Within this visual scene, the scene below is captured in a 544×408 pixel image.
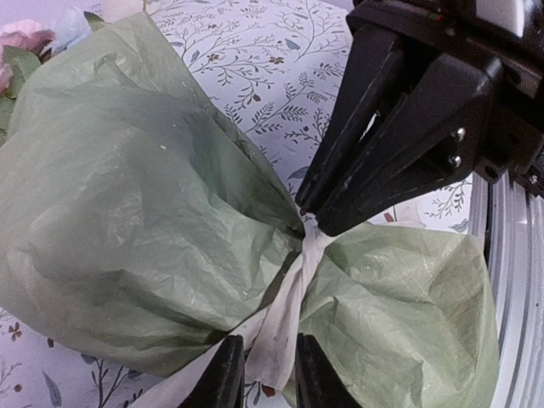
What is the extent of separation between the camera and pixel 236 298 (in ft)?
0.377

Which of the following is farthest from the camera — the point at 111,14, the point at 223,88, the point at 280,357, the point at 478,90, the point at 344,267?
the point at 111,14

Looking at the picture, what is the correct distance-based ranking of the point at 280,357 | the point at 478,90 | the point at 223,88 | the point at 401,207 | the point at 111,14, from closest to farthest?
the point at 478,90
the point at 280,357
the point at 401,207
the point at 223,88
the point at 111,14

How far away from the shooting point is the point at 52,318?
0.094 m

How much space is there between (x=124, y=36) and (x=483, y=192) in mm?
364

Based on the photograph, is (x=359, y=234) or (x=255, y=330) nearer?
(x=255, y=330)

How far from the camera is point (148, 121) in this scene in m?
0.137

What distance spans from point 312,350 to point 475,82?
0.096m

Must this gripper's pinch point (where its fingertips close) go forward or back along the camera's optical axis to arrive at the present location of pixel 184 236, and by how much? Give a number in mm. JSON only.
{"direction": "forward", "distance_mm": 21}

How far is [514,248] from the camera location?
8.34 inches

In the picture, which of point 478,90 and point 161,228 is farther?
point 161,228

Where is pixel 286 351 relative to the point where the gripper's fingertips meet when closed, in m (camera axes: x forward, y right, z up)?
(0.012, 0.006, -0.009)

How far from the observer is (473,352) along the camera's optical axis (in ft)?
0.341

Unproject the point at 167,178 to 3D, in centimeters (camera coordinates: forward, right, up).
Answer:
(11.9, -4.3, 1.0)

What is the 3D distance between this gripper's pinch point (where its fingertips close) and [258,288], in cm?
2.9

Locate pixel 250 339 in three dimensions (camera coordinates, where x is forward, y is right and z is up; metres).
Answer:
(0.110, -0.008, -0.058)

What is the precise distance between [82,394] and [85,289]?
101mm

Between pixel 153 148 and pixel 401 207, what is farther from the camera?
pixel 401 207

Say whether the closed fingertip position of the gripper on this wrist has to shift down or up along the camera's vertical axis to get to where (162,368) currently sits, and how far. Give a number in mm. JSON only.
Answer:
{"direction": "down", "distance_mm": 22}

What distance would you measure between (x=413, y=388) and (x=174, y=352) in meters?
0.105

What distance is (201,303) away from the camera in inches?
4.27

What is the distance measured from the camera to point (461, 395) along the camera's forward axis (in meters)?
0.093

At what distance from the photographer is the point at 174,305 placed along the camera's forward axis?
0.106 meters

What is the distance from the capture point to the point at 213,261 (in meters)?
0.117

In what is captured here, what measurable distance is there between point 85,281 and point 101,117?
80 mm

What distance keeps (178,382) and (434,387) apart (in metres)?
0.111

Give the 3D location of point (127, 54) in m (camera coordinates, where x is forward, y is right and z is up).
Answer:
(0.177, -0.104, 0.107)
